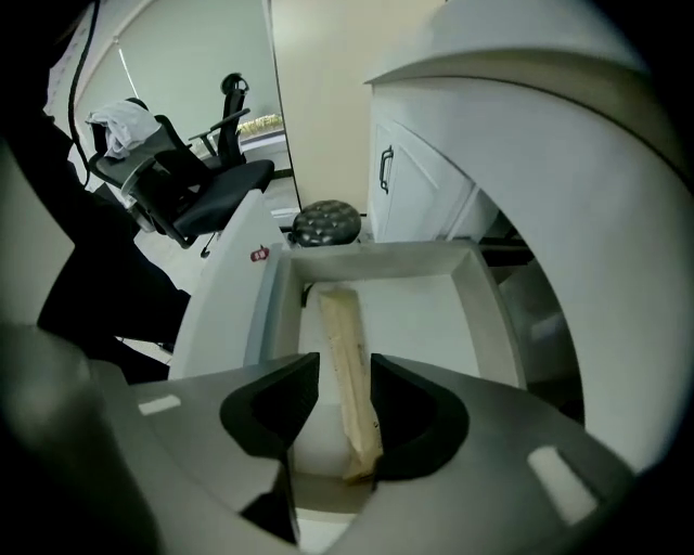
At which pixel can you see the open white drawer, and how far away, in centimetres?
(477, 287), 15.1 cm
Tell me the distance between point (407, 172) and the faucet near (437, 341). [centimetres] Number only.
Faucet not visible.
